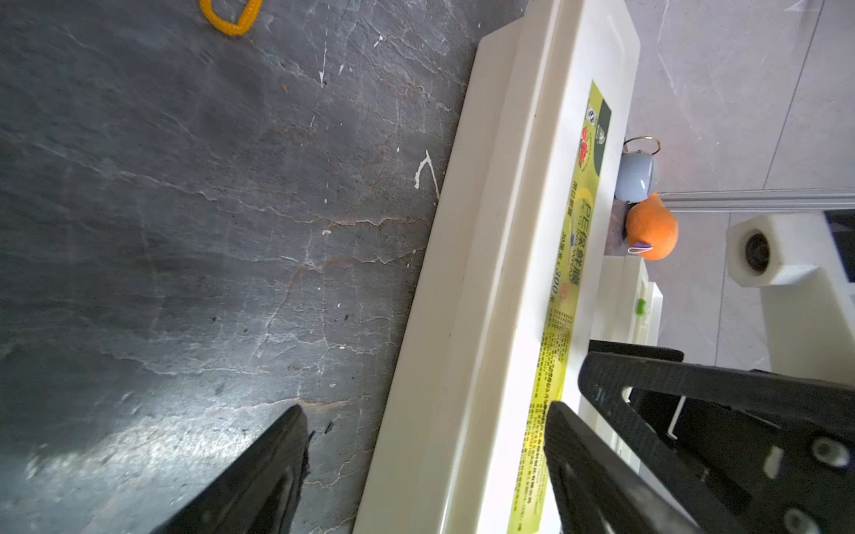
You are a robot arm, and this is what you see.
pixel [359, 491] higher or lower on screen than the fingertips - lower
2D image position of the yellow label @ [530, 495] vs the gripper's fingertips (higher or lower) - lower
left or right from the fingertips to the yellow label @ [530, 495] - right
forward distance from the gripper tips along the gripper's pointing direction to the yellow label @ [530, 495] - 2.3 centimeters
